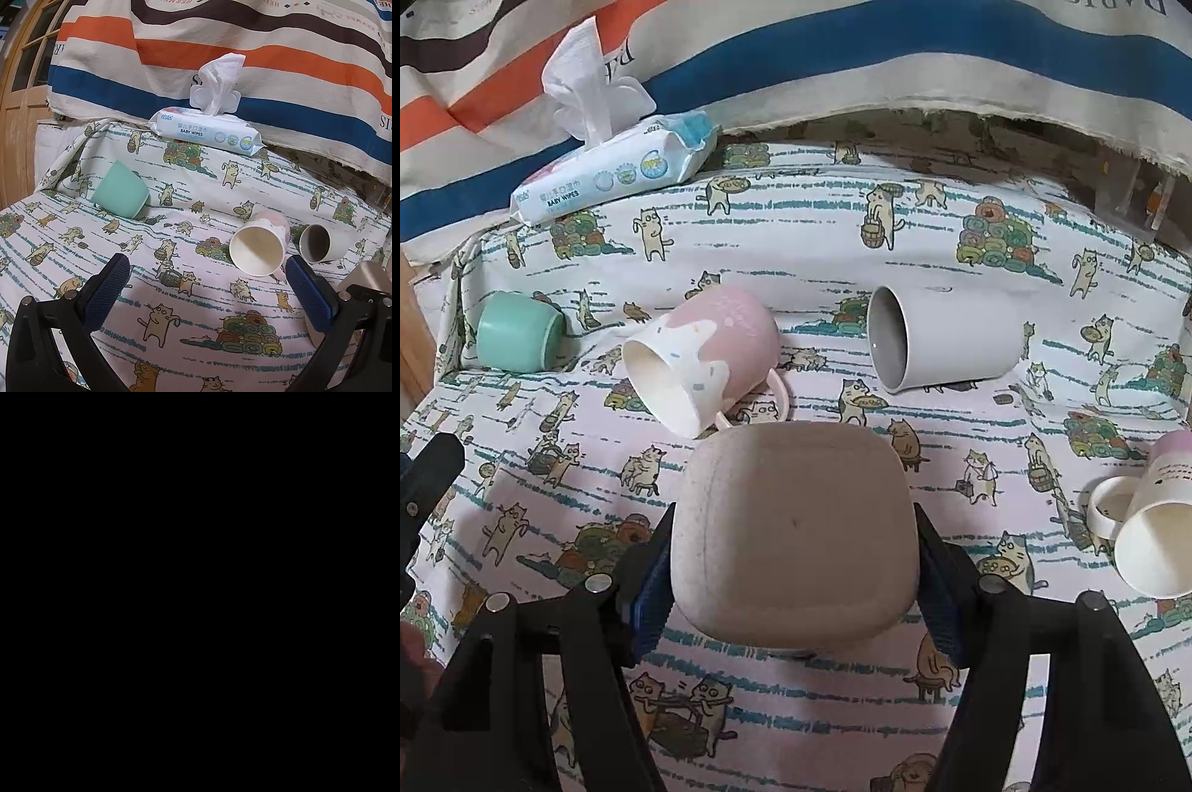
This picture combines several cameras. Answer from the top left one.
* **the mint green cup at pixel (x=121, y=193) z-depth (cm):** 30
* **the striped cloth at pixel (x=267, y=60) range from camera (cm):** 30
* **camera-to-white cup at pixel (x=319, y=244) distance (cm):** 34
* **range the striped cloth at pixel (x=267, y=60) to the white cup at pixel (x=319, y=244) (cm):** 43
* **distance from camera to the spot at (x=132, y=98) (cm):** 34
